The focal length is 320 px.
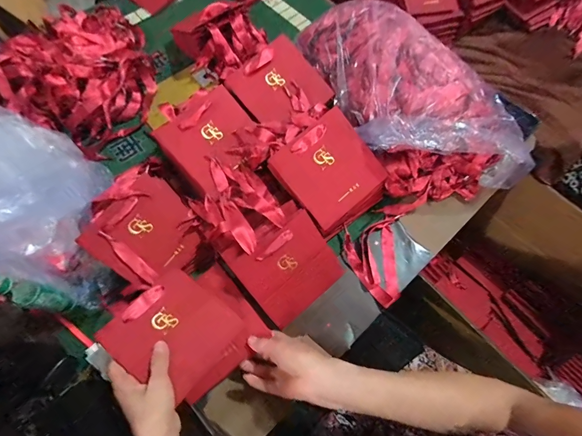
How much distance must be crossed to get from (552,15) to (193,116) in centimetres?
88.2

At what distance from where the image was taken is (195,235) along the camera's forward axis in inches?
20.60

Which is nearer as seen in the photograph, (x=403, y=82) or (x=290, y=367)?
(x=290, y=367)

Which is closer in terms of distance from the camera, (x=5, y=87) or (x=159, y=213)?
(x=159, y=213)

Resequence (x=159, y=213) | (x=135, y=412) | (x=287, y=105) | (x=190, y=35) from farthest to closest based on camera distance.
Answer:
1. (x=190, y=35)
2. (x=287, y=105)
3. (x=159, y=213)
4. (x=135, y=412)

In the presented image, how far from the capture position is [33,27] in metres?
0.742

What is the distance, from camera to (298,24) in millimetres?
801

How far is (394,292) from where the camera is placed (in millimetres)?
518

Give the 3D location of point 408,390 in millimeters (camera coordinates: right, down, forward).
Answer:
(135, 200, 364)

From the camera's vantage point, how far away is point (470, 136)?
1.554 feet

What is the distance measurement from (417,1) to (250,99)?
481mm

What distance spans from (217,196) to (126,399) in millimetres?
287

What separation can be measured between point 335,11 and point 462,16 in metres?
0.314

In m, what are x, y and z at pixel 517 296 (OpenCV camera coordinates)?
(0.578, 0.201, 0.812)

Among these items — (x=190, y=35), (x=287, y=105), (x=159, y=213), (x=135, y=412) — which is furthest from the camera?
(x=190, y=35)

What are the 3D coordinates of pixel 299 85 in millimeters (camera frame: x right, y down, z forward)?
(15, -231, 570)

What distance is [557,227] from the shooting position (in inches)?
30.34

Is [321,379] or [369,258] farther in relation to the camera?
[369,258]

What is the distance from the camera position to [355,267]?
1.760 feet

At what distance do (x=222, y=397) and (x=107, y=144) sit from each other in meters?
0.511

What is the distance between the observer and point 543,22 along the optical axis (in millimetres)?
806

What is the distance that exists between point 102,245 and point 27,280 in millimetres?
95

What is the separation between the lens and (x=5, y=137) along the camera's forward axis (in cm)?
48.3
